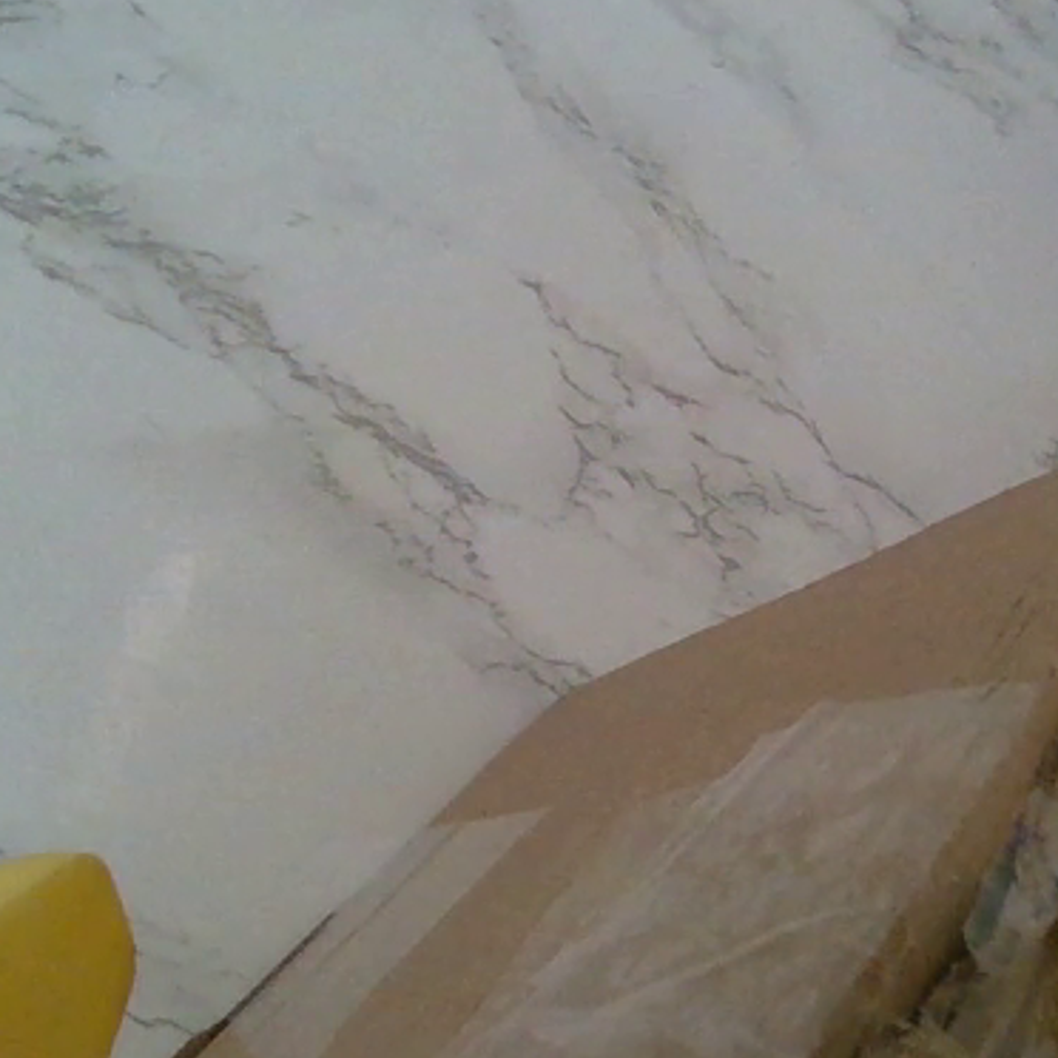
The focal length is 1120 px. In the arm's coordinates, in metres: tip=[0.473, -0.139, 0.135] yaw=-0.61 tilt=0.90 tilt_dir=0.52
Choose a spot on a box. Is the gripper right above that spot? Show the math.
Box: at (985, 792)
Where the gripper would land: (687, 922)
Error right in the picture: about 0.008 m
Error up in the picture: about 0.009 m
Picture right, in the arm's axes = (cos(yaw), sin(yaw)) = (cos(-0.61), sin(-0.61)) = (0.820, -0.573)
Picture up, in the arm's axes = (-sin(yaw), cos(yaw)) = (0.573, 0.820)
Move = error right * picture right + error up * picture up = 0.008 * (0.820, -0.573) + 0.009 * (0.573, 0.820) = (0.012, 0.003) m
New position = tip + move = (0.473, -0.139) + (0.012, 0.003) = (0.485, -0.136) m
Distance to move = sqrt(0.012^2 + 0.003^2) = 0.012 m
Lined up (within 0.02 m)? 0.012 < 0.02, so yes
